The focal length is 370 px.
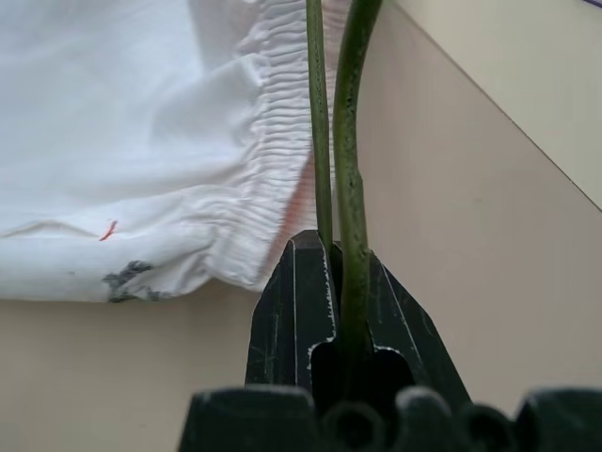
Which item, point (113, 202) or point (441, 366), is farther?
point (113, 202)

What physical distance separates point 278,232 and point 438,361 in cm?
6.9

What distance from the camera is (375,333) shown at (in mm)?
61

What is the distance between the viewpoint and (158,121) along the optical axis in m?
0.17

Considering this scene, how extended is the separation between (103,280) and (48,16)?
175 mm

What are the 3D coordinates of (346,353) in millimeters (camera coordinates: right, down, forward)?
(8, 22, 62)

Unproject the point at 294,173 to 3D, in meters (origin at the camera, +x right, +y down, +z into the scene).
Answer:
(0.000, -0.016, 0.121)

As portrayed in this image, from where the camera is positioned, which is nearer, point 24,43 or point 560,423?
point 560,423

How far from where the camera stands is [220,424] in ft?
0.15

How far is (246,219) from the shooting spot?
0.12m

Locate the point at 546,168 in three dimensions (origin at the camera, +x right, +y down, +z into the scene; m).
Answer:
(0.168, -0.037, 0.248)

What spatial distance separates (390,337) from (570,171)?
261mm

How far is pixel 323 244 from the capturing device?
7.5cm

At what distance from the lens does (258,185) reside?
0.415 feet

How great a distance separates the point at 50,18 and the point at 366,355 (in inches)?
10.22

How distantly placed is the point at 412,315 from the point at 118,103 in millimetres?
180

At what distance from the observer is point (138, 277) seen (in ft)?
0.45

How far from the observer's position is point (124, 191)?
0.502 ft

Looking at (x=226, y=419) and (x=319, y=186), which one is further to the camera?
(x=319, y=186)

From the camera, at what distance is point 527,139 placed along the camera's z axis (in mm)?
255

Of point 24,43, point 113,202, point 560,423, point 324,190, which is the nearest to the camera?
point 560,423

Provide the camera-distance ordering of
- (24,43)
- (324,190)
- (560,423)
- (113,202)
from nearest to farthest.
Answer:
(560,423) < (324,190) < (113,202) < (24,43)

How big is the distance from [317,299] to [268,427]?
0.02m
